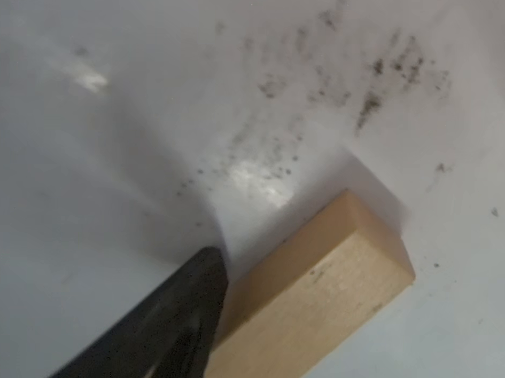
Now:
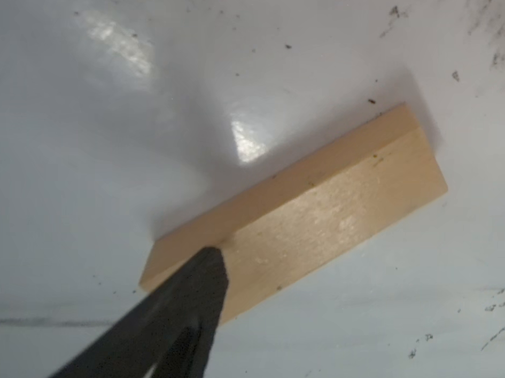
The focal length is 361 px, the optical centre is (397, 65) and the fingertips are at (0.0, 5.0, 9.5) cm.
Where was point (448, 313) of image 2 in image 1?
out of view
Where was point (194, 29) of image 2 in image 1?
[254, 211]
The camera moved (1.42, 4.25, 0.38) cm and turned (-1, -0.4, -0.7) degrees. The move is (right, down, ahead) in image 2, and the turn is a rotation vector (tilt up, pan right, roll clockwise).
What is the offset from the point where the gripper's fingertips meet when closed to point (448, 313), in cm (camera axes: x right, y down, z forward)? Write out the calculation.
Same point in image 1: out of view, so can't triangulate
Estimated depth: about 16.7 cm
Right of the camera: about 2.3 cm
Down from the camera: about 10.8 cm
Offset = (right, down, depth) - fingertips = (2.3, 10.8, 16.7) - (0.0, 5.0, 9.5) = (2.3, 5.8, 7.2) cm
Between the fingers? no
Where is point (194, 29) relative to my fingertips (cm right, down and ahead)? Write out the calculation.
Same point in image 1: (254, 211)
Lens distortion: small
With the camera's turn undone = (254, 211) rotated by (1, 0.4, 0.7) degrees = (256, 202)
Parallax in y = 202 - 29 = 173 px
Pixels from centre = 202 - 65 = 137 px
Depth = (focal length * move down - pixels from centre * move ahead) / parallax = (361 * 4.25 - 137 * 0.38) / 173 = (1534.25 - 52.06) / 173 = 1482.19 / 173 = 8.6 cm
Right of the camera = (x - centre x) * depth / focal length = (194 - 397) * 8.6 / 361 = -4.8 cm
Down from the camera = (y - centre y) * depth / focal length = (29 - 65) * 8.6 / 361 = -0.9 cm
Offset = (right, down, depth) - fingertips = (-4.8, -0.9, 8.6) - (0.0, 5.0, 9.5) = (-4.8, -5.9, -0.9) cm
Between the fingers? no
